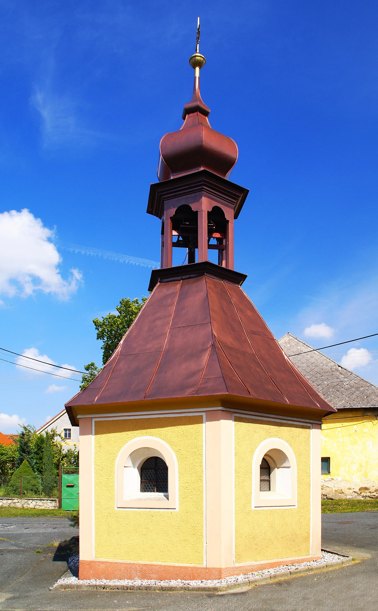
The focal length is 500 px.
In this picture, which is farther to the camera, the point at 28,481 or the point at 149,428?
the point at 28,481

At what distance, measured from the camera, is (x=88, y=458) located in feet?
27.8

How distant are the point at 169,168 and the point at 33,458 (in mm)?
19160

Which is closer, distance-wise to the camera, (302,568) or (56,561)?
(302,568)

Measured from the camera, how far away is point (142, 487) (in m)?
8.41

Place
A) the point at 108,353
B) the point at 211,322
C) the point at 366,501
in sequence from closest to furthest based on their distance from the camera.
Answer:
the point at 211,322, the point at 366,501, the point at 108,353

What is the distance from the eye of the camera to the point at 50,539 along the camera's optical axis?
1334 cm

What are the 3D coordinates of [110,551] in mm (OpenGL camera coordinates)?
(-1254, -3951, -7973)

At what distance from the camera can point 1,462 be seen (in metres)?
26.9

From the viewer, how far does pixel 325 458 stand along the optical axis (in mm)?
19625

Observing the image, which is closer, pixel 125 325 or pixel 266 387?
pixel 266 387

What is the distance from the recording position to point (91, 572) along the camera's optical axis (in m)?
8.02

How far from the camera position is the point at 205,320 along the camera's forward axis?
8977mm

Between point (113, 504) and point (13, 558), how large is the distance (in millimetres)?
4224

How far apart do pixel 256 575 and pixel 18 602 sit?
3.48 m

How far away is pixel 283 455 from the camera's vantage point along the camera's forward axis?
28.3 ft

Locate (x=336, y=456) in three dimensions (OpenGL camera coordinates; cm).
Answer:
(578, -593, -1945)

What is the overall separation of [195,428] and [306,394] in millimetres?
2474

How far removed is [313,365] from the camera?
22.7 metres

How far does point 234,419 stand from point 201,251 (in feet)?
12.4

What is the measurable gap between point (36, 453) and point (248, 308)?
62.0ft

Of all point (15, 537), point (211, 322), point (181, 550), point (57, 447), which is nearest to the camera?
point (181, 550)

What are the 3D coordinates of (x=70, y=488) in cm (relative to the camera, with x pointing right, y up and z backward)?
(-499, -774, -2097)
